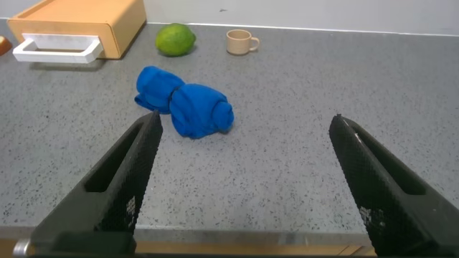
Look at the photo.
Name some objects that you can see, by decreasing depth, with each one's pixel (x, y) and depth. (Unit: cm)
beige cup: [238, 41]; 50.3 cm
green lime: [173, 39]; 47.7 cm
wooden box: [115, 23]; 46.2 cm
blue cloth: [196, 110]; 32.5 cm

